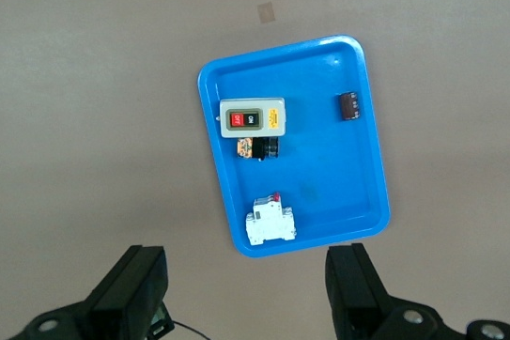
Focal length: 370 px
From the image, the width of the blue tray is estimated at 261 millimetres.
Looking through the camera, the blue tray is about 618 millimetres away.
